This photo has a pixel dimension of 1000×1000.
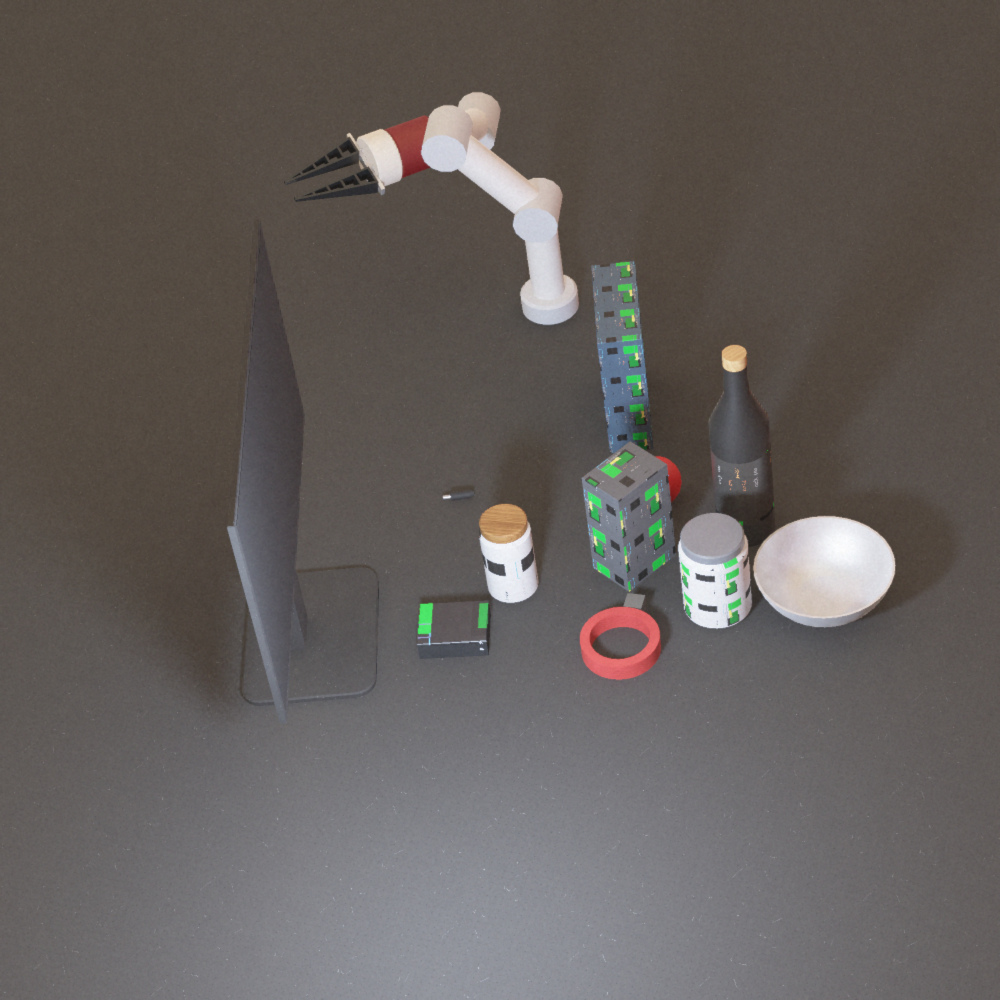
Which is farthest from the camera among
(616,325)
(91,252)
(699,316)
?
(91,252)

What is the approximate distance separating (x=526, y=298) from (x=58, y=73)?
106.4 cm

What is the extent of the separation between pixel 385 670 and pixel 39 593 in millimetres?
503

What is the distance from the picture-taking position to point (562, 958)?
2899 millimetres

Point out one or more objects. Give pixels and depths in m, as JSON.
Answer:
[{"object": "box", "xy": [454, 629], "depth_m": 3.238}]

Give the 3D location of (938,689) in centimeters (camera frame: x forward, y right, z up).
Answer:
(311.4, 53.0, -22.9)

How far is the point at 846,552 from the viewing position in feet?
10.704

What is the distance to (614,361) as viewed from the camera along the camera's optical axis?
11.012 ft

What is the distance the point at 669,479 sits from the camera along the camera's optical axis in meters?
3.350

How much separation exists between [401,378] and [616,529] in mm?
543

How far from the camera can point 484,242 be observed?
382.5 centimetres

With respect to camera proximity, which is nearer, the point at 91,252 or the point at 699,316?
the point at 699,316

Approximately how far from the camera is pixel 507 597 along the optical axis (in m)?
3.284

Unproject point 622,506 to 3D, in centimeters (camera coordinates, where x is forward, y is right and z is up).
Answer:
(318.4, 15.1, -0.8)

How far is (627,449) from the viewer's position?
10.615ft

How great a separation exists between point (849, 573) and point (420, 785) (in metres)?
0.614

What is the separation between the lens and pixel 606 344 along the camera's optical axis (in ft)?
10.943

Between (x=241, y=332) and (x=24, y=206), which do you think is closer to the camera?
(x=241, y=332)
